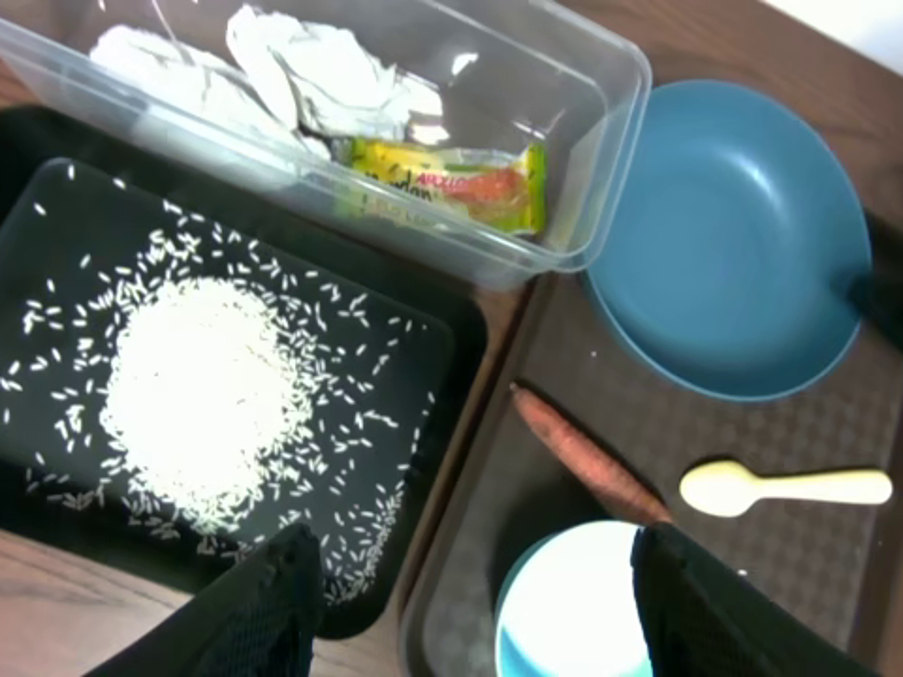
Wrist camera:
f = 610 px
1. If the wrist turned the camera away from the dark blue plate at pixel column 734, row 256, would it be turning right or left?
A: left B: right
A
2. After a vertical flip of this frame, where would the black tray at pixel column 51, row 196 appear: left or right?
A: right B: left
B
